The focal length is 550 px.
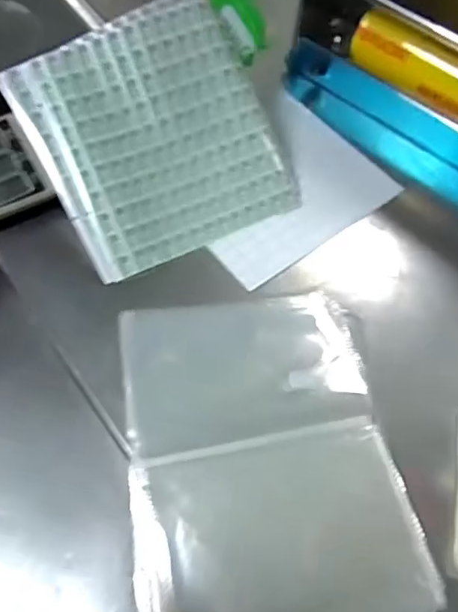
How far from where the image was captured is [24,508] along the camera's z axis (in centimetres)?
56.7

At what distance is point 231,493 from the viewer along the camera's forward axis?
0.544 metres

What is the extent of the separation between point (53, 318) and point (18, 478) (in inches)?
7.62

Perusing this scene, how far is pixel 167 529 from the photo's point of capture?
538mm

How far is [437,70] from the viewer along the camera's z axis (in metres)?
0.818

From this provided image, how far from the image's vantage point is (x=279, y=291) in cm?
69.6

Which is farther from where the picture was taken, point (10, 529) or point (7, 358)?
point (7, 358)

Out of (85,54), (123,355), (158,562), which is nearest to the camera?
(158,562)

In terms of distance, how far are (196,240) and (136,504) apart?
1.122ft

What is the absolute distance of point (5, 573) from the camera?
1.756ft

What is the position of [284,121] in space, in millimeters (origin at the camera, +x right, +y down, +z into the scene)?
(77, -255, 777)

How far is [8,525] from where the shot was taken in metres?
0.558

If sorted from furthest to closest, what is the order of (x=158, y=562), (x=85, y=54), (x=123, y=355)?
1. (x=85, y=54)
2. (x=123, y=355)
3. (x=158, y=562)

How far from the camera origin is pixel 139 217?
28.30 inches

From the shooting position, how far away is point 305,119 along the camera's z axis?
779mm

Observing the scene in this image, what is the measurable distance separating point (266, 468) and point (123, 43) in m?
0.547

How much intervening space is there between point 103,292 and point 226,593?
37.3cm

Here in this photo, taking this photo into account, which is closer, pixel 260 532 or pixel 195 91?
pixel 260 532

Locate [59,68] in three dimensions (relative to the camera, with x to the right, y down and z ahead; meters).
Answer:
(-0.212, -0.296, 0.702)

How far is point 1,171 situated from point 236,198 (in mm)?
307

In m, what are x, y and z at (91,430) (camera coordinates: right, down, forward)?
(-0.152, 0.137, 0.606)

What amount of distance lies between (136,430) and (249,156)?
1.300 ft
